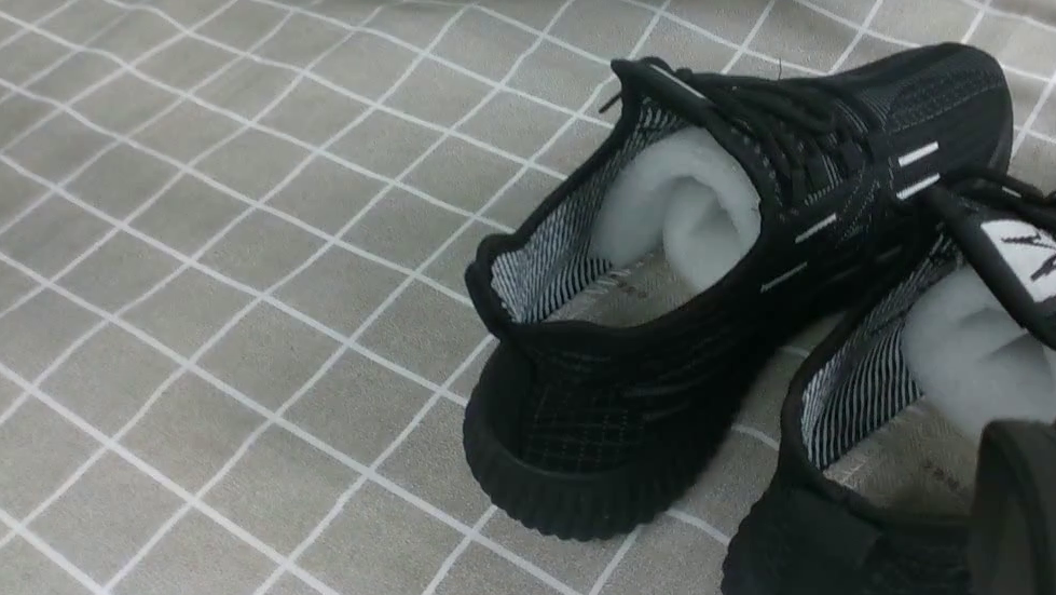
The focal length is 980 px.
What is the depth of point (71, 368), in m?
0.409
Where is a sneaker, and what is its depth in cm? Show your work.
Pixel: (729, 219)
Endpoints: (467, 460), (852, 70)
Size in the image = sqrt((852 - 467)^2 + (460 - 70)^2) = 548 px
Real size: about 20.3 cm
Depth = focal length * real size / size in the image = 980 * 20.3 / 548 = 36.3 cm
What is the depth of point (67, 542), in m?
0.351
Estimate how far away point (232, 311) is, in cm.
42.2
